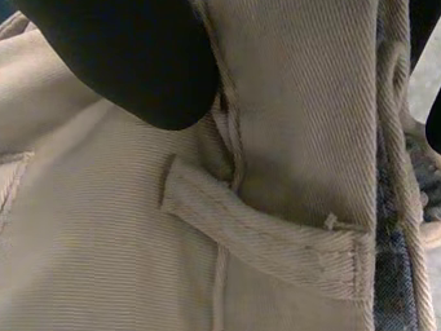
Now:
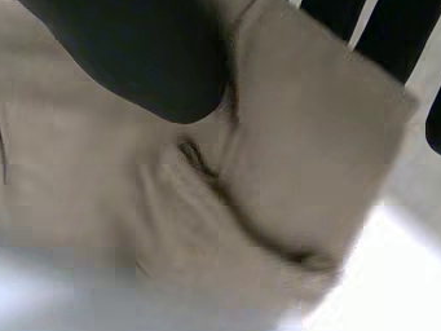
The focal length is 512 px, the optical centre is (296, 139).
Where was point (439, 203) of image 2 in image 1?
out of view
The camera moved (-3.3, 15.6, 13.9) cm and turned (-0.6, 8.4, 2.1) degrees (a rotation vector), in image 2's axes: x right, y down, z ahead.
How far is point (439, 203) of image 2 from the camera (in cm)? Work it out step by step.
Same point in image 1: out of view, so can't triangulate
Estimated depth ≈ 52.4 cm
